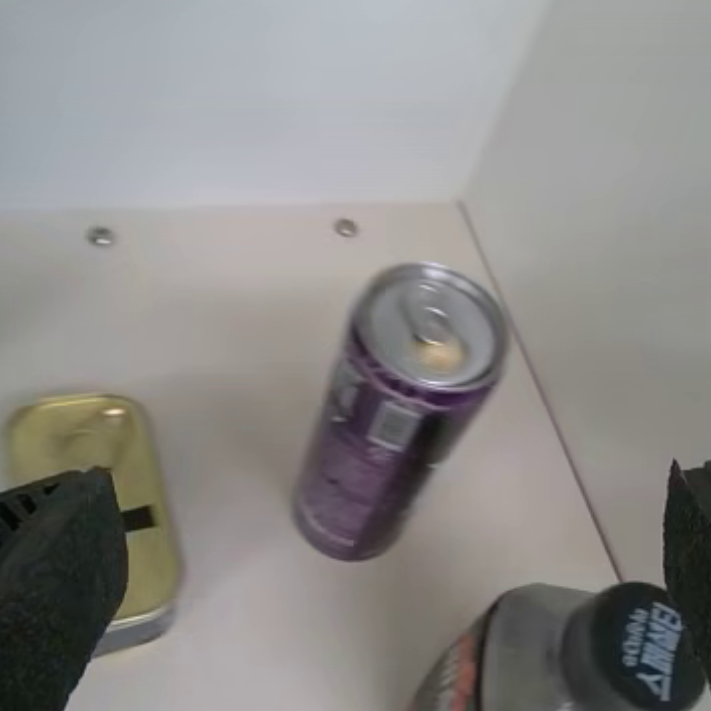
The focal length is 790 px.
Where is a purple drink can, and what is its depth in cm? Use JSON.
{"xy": [424, 342], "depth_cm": 26.9}
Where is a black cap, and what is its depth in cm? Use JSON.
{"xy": [631, 663], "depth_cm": 21.5}
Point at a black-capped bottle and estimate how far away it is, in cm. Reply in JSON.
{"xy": [545, 709], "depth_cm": 23.4}
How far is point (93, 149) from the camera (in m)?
0.41
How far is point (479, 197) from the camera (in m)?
0.51
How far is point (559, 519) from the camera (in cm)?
43.4
